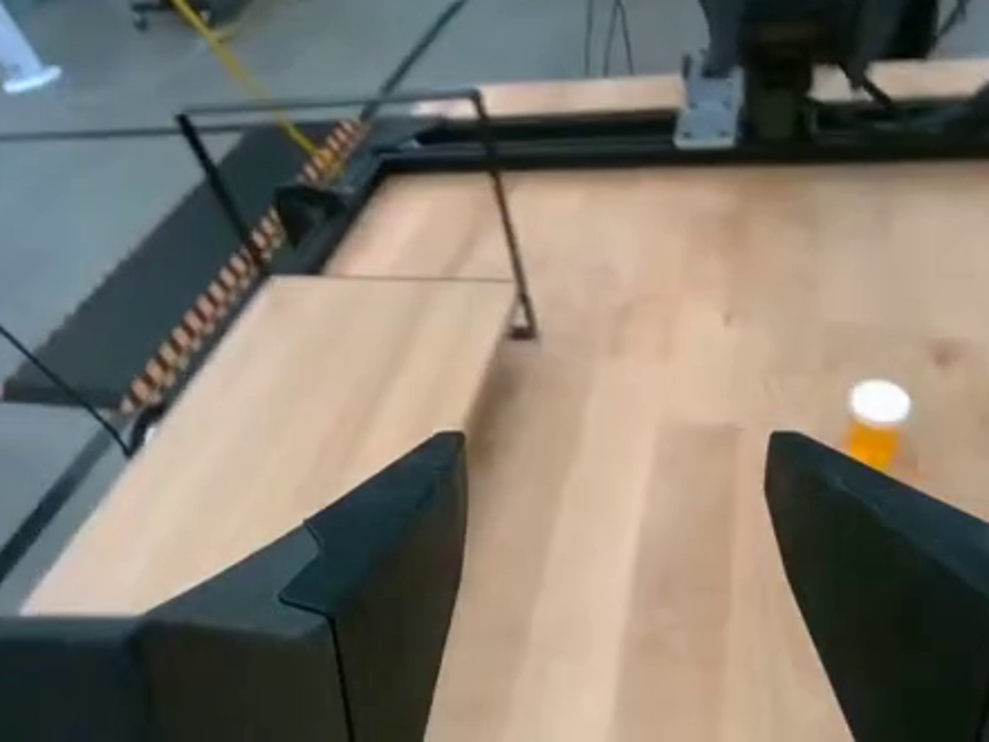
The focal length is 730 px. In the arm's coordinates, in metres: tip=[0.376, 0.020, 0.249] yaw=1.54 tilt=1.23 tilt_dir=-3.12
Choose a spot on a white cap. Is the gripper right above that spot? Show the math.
White cap: at (877, 395)
Spot straight below the gripper: below the image
Offset right in the image ≈ 0.124 m
Offset up in the image ≈ 0.179 m
Image right, in the arm's axes = (cos(yaw), sin(yaw)) = (cos(1.54), sin(1.54)) = (0.031, 1.000)
Image up, in the arm's axes = (-sin(yaw), cos(yaw)) = (-1.000, 0.031)
Move = offset right × image right + offset up × image up = 0.124 × (0.031, 1.000) + 0.179 × (-1.000, 0.031) = (-0.175, 0.130) m
Goal = tip + move = (0.376, 0.020) + (-0.175, 0.130) = (0.201, 0.150) m
Length of the move = √((-0.175)² + 0.130²) = 0.218 m
Lined up (within 0.02 m)? 0.218 ≥ 0.02, so no
